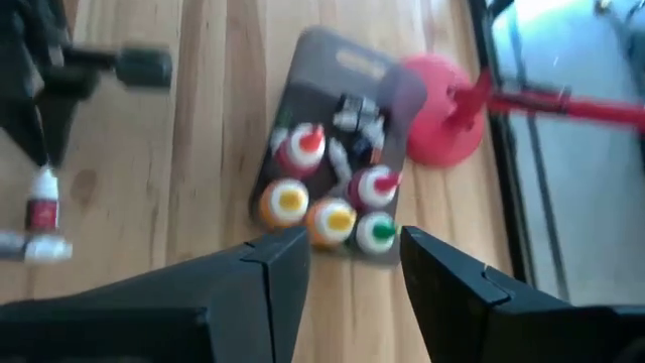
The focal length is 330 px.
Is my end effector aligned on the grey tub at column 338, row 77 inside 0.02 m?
no
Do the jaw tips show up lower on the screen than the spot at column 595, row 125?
yes
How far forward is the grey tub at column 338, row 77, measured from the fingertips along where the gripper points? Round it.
0.28 m
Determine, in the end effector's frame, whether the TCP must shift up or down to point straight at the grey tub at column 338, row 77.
up
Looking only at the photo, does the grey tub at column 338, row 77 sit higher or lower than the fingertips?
higher
